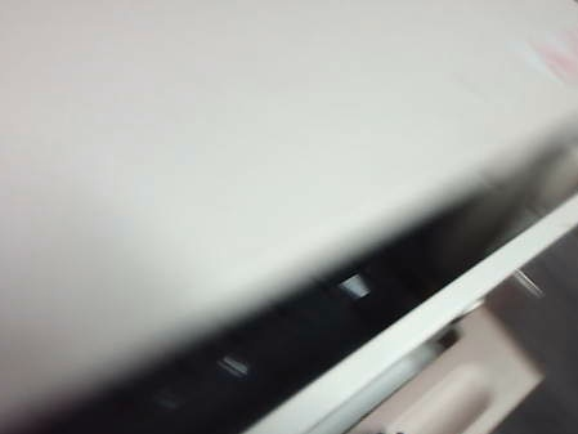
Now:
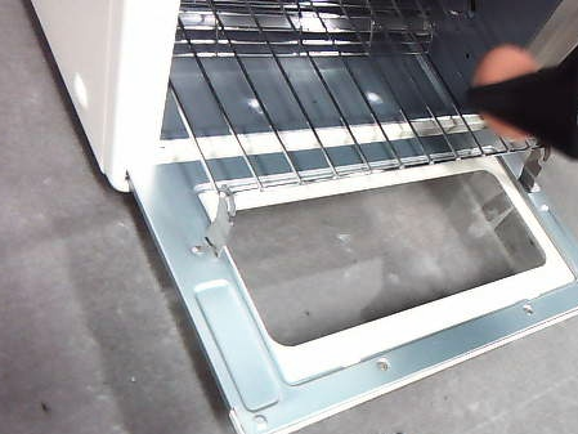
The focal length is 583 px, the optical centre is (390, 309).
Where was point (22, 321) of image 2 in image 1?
out of view
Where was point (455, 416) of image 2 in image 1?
out of view
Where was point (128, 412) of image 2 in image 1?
out of view
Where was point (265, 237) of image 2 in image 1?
out of view
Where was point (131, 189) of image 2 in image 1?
out of view
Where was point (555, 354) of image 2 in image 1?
out of view
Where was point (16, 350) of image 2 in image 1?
out of view
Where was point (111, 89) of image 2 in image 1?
out of view
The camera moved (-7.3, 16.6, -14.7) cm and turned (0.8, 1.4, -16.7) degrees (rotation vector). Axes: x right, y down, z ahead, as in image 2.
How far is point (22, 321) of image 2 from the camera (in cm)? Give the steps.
In image 1: out of view, so can't triangulate
Depth ≈ 29.7 cm
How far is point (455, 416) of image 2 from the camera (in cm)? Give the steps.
In image 1: out of view, so can't triangulate
Depth ≈ 38.1 cm
